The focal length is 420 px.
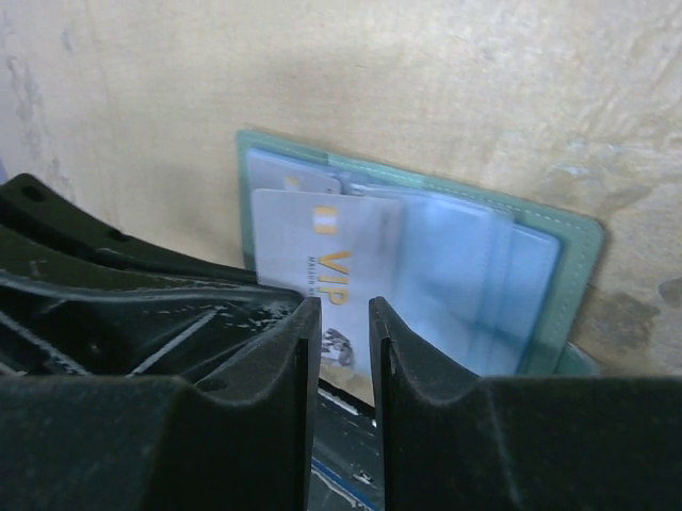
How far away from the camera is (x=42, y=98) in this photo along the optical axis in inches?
14.51

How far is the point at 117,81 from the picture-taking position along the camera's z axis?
0.880 feet

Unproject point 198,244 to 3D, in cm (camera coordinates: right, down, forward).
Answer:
(-9.7, -1.1, 27.1)

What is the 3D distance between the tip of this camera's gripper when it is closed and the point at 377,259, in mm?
24

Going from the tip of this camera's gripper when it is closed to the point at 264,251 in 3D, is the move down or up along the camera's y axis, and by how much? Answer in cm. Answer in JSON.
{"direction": "up", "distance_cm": 2.0}

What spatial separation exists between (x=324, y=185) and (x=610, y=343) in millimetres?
114

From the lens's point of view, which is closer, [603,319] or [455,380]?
[455,380]

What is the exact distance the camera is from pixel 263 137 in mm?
191

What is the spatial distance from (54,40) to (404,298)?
13.09 inches

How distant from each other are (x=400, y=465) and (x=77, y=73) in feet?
1.176

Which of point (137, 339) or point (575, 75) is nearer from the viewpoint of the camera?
point (575, 75)

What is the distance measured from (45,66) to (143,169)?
15.3 centimetres

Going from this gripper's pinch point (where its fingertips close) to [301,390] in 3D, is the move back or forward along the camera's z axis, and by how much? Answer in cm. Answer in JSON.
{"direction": "back", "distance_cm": 6.1}

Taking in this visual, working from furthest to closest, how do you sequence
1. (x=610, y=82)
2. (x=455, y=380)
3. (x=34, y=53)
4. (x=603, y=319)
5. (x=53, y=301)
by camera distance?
1. (x=34, y=53)
2. (x=53, y=301)
3. (x=603, y=319)
4. (x=610, y=82)
5. (x=455, y=380)

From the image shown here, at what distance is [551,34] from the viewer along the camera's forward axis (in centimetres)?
10.8

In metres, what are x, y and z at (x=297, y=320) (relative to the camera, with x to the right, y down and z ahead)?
(-0.014, 0.017, 0.117)

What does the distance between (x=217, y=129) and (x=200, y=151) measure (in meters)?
0.024

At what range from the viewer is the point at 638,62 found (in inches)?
3.87

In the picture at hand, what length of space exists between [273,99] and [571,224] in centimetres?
13.0

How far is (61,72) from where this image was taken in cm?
32.1

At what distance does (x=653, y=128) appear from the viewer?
0.330 feet

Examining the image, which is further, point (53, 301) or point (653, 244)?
point (53, 301)

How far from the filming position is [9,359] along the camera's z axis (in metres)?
0.136

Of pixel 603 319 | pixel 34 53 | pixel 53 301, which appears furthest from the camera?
pixel 34 53

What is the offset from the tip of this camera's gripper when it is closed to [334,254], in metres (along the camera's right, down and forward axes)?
(-0.004, -0.018, 0.012)

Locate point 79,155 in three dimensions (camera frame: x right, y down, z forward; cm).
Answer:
(-23.3, -9.1, 35.9)

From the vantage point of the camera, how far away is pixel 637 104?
10.1cm
